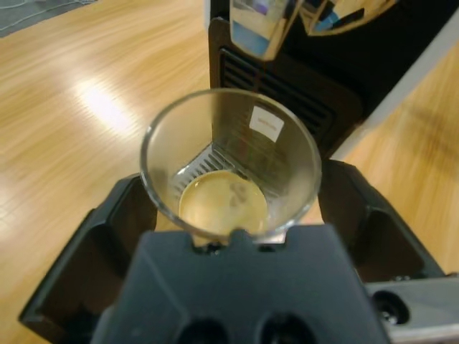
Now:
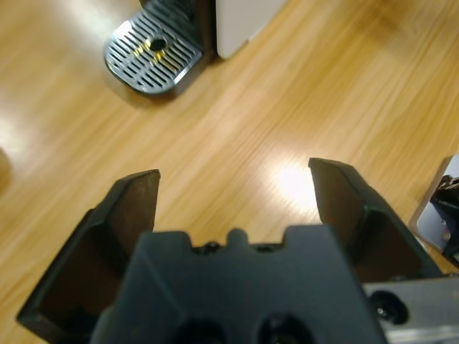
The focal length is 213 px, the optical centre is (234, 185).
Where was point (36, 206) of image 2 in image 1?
out of view
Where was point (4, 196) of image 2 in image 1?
out of view
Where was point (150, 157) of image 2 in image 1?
out of view
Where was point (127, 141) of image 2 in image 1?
hidden
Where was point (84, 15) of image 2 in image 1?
[129, 137]
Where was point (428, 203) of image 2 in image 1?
out of view
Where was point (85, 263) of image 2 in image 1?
on the gripper
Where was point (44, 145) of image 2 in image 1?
hidden
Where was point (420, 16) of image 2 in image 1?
out of view
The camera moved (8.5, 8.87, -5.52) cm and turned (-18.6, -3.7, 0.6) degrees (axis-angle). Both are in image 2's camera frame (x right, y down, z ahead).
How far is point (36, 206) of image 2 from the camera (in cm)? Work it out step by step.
In image 1: out of view, so can't triangulate
Estimated depth ≈ 20.6 cm
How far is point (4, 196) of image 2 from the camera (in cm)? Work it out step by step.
In image 1: out of view, so can't triangulate
Estimated depth ≈ 20.5 cm
